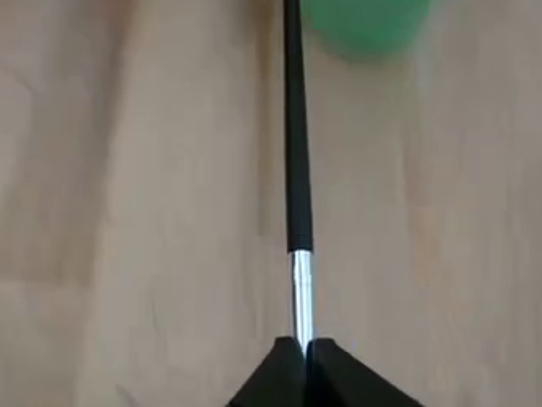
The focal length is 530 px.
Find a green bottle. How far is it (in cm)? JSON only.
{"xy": [365, 12], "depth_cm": 18.2}
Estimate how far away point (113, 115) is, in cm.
16.3
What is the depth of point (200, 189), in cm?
15.8
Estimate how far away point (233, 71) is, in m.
0.18
